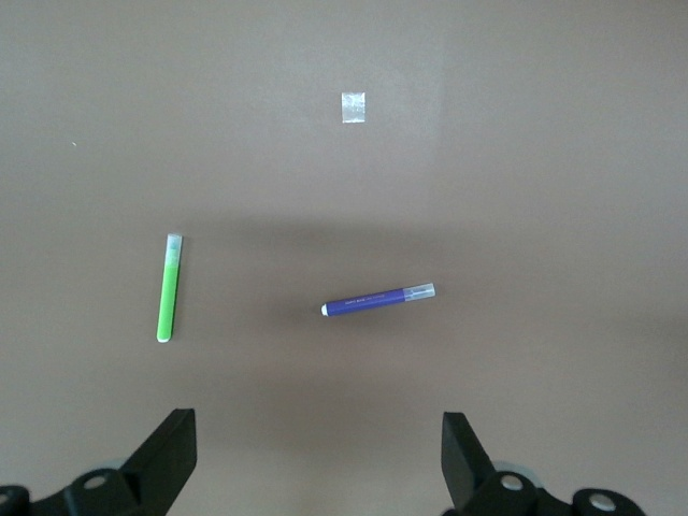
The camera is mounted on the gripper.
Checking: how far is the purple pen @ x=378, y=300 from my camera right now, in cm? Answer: 48.6 centimeters
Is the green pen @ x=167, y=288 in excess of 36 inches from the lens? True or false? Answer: False
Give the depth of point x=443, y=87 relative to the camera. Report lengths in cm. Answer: 43.6 centimeters
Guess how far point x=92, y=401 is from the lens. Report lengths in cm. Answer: 53.5 centimeters
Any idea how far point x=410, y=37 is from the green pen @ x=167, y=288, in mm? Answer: 387 millimeters
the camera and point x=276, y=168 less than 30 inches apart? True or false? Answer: True
